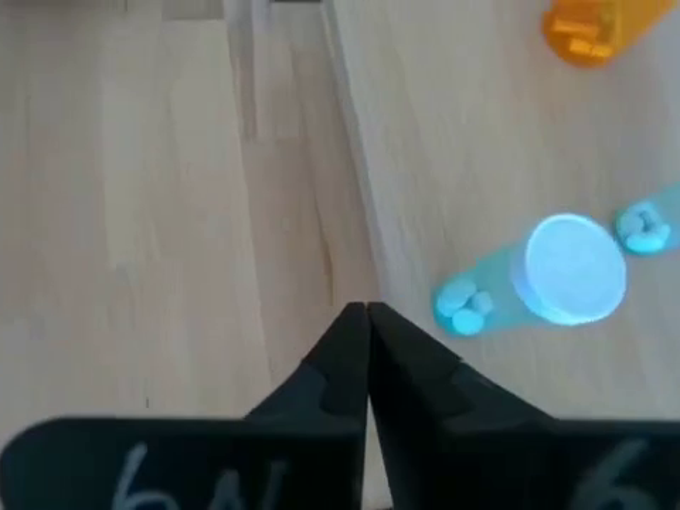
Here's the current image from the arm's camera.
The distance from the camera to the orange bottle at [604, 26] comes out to 201 millimeters.
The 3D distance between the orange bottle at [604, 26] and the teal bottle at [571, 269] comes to 148 millimeters.
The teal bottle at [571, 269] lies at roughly 112 millimeters from the camera.
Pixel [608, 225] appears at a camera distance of 189 millimeters.
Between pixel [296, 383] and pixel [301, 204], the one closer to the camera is pixel [296, 383].
